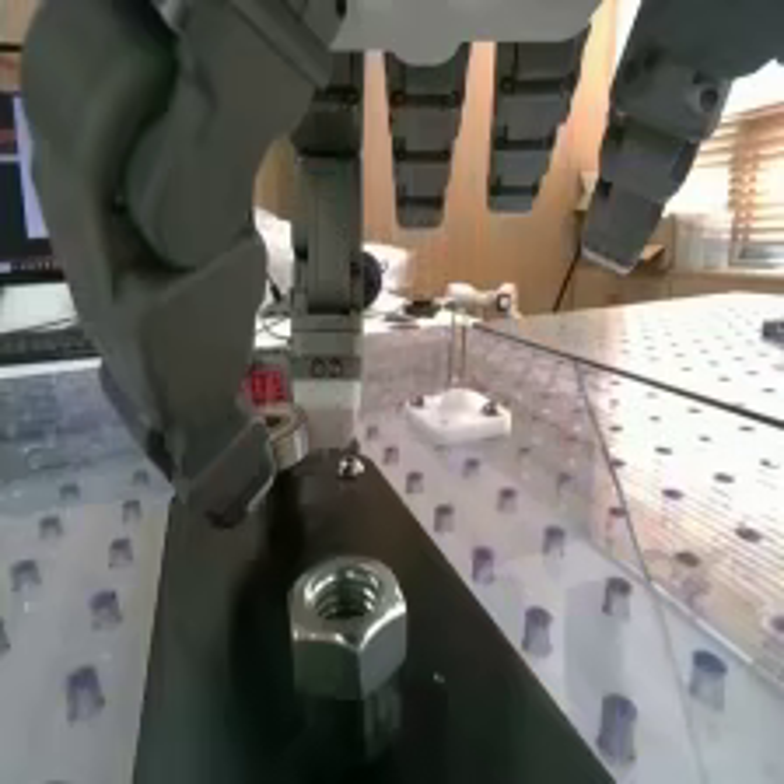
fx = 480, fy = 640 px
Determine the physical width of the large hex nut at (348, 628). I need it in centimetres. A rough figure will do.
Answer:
2 cm
